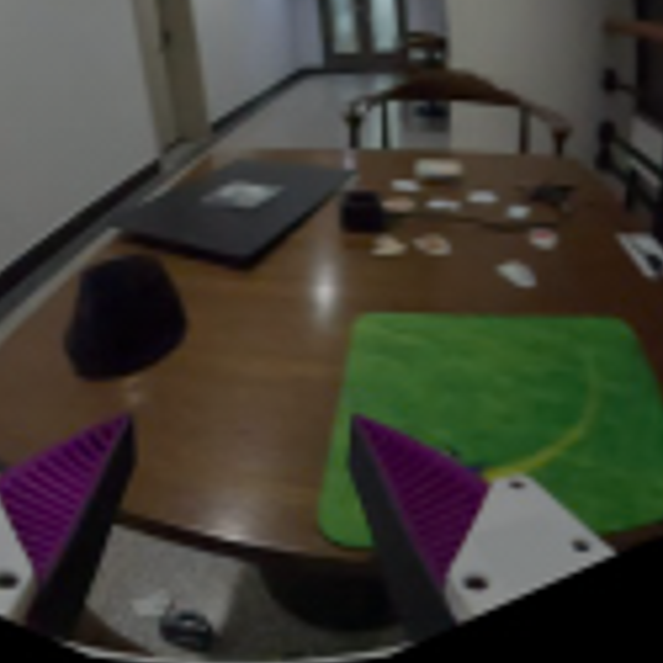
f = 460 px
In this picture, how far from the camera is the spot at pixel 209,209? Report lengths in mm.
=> Roughly 553 mm from the viewpoint.
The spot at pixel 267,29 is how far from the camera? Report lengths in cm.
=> Roughly 410.9 cm.
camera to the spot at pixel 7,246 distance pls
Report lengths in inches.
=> The depth is 59.4 in.
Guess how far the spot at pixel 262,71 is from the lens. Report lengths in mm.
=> Approximately 4133 mm.
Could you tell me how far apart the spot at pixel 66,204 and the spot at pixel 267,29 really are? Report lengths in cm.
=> They're about 351.0 cm apart.
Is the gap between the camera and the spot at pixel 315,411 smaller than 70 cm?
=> yes
